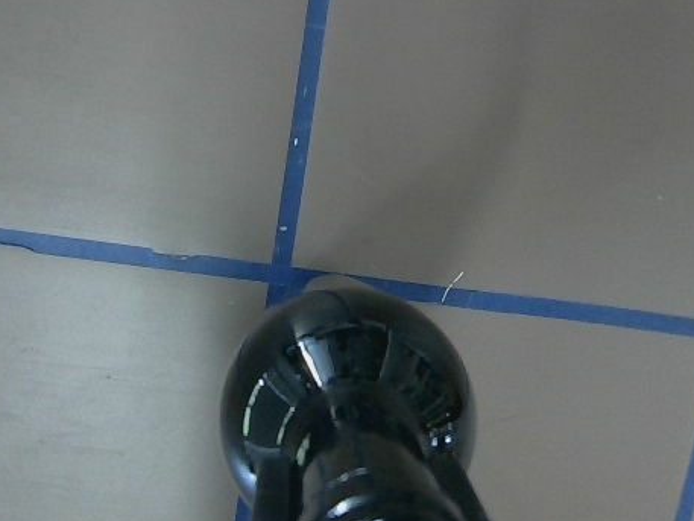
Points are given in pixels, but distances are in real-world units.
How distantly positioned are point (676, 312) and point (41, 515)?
35.2 centimetres

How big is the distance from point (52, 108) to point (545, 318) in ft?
0.88

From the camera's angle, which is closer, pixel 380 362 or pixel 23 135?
pixel 380 362

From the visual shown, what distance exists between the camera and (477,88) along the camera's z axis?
346mm

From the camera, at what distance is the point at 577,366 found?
380mm

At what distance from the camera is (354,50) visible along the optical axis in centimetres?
33.6

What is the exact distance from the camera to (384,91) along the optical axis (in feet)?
1.12

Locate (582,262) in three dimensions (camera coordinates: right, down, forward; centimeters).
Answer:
(12.1, 0.1, 36.9)

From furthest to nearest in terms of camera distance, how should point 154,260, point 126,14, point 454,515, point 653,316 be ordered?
point 653,316
point 154,260
point 126,14
point 454,515

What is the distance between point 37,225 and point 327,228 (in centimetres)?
14.3

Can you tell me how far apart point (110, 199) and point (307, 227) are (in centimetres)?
9.8

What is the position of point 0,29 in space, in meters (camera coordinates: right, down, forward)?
(-0.162, -0.108, 0.317)

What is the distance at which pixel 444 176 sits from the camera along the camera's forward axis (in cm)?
35.2

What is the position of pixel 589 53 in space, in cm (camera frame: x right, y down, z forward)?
(11.8, -10.1, 34.8)

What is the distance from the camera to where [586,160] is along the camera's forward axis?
1.176 ft

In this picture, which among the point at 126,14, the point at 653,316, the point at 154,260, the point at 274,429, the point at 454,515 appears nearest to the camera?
the point at 454,515

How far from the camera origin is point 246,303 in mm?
355

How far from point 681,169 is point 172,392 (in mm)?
283

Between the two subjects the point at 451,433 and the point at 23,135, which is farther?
the point at 23,135

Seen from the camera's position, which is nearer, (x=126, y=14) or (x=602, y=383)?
(x=126, y=14)

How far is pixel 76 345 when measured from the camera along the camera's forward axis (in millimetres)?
350

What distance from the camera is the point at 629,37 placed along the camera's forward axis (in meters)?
0.35

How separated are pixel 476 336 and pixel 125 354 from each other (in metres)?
0.18
